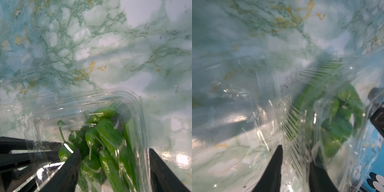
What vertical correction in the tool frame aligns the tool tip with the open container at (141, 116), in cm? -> Up: 0.4 centimeters.
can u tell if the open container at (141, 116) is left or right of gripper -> Right.
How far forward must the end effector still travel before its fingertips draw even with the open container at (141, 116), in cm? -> About 4.7 centimeters.
